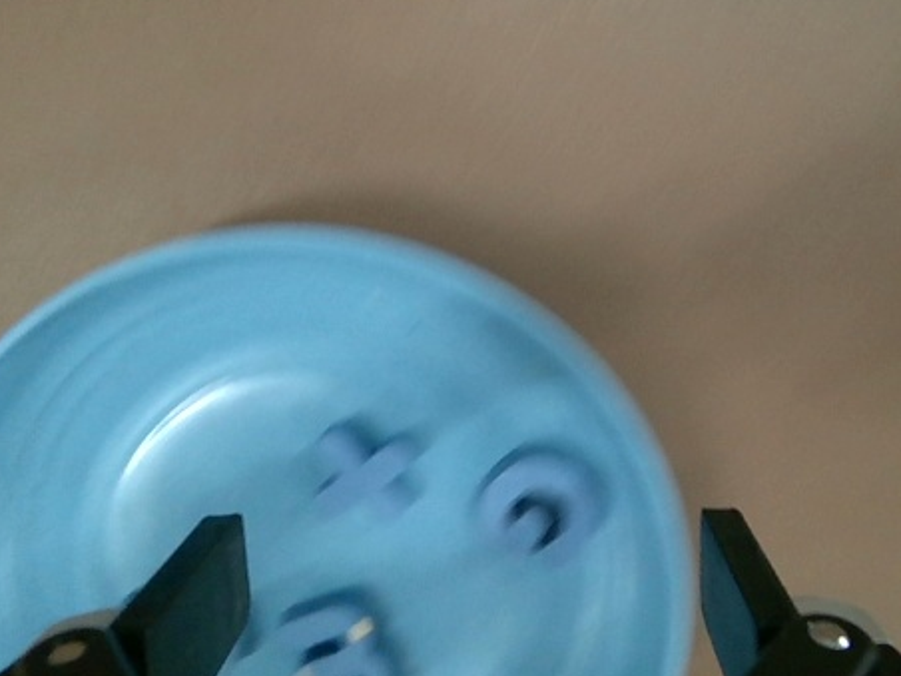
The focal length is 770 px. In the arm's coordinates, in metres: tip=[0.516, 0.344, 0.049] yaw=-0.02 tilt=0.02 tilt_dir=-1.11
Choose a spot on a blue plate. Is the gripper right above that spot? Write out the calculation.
Blue plate: at (451, 489)
Where the gripper would land: (481, 443)
Offset right in the picture: about -0.008 m
Offset up in the picture: about -0.013 m
Picture right, in the arm's axes = (cos(yaw), sin(yaw)) = (cos(-0.02), sin(-0.02)) = (1.000, -0.020)
Picture up, in the arm's axes = (-sin(yaw), cos(yaw)) = (0.020, 1.000)
Move = offset right * picture right + offset up * picture up = -0.008 * (1.000, -0.020) + (-0.013) * (0.020, 1.000) = (-0.008, -0.013) m
New position = tip + move = (0.516, 0.344) + (-0.008, -0.013) = (0.508, 0.331) m
Distance to move = sqrt((-0.008)^2 + (-0.013)^2) = 0.015 m
Lined up (within 0.02 m)? 0.015 < 0.02, so yes
